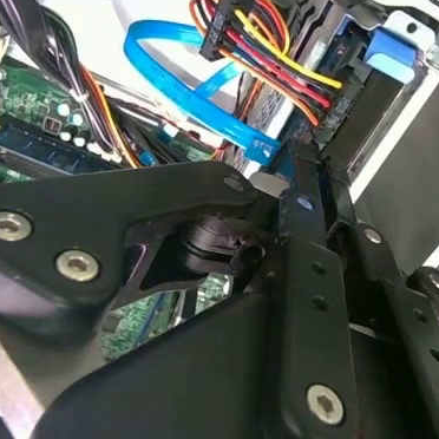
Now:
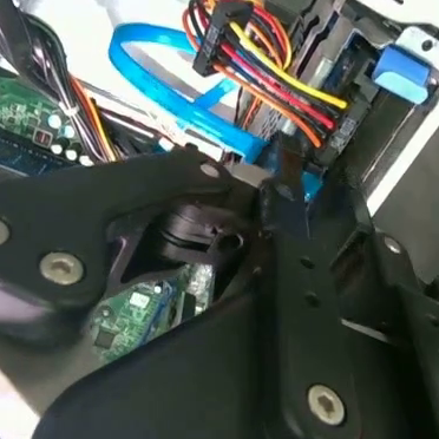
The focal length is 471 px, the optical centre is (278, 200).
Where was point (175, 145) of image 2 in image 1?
[179, 131]
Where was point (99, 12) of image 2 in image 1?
[106, 5]
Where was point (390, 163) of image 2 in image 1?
[380, 139]
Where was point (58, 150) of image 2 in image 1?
[67, 137]
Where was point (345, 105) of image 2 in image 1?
[340, 86]
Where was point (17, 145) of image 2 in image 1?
[27, 133]
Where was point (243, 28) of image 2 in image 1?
[247, 16]
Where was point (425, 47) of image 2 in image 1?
[410, 30]
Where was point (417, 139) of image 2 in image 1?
[404, 117]
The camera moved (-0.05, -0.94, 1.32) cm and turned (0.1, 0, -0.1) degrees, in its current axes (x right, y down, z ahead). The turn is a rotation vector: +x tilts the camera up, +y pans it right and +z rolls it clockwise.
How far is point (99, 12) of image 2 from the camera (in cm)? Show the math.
Same point in image 1: (106, 5)
Lens distortion: small
Corrected for the turn = (106, 5) rotated by (-0.1, 0, 0.1) degrees = (106, 6)
Shift in x = 106 - 99 = 7 px, too small to triangulate
Depth ≈ 27.4 cm
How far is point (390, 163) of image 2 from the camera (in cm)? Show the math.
Same point in image 1: (380, 139)
Lens distortion: small
Corrected for the turn = (380, 139) rotated by (-0.1, 0, 0.1) degrees = (380, 140)
Shift in y = 140 - 163 = -23 px
Pixels from centre = 140 - 200 = -60 px
Depth = (focal length * move down - pixels from centre * move ahead) / shift = (471 * (-0.94) - (-60) * 1.32) / (-23) = (-442.74 - (-79.2)) / (-23) = -363.54 / (-23) = 15.8 cm
